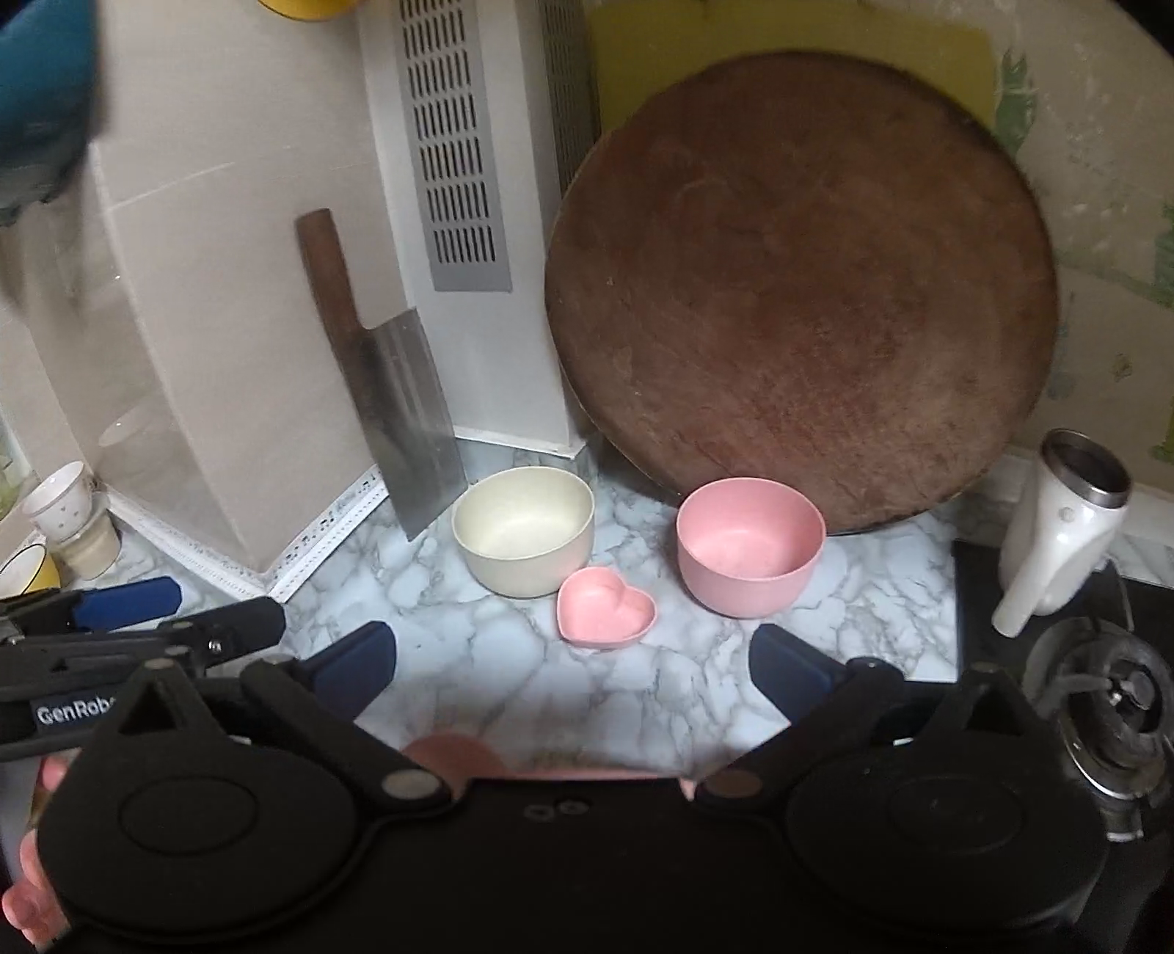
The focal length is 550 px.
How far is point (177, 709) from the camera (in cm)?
6.2
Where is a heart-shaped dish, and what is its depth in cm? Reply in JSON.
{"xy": [601, 610], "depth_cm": 40.9}
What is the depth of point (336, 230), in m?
0.342
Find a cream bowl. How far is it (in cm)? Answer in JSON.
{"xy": [523, 528], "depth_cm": 49.1}
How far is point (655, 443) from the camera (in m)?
0.441
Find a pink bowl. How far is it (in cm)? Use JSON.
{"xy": [752, 538], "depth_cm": 44.4}
